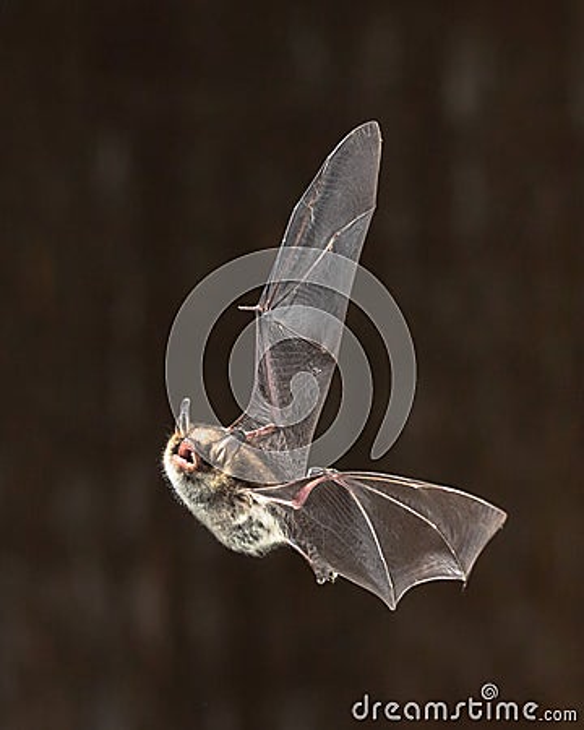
Along the camera's viewing axis, the surface at 244,169 is 647 mm out.
Measured point to point, the surface at 245,231 and the flying bat near 289,409 are 85 mm apart.
The estimated depth of the flying bat near 289,409 from the camera is 583 mm.
The camera sees the surface at 492,562 at a depth of 644 mm.
The z-distance from the camera to the surface at 245,231 is 645 mm.
In camera coordinates, the surface at 90,372 has a depth of 651 mm.
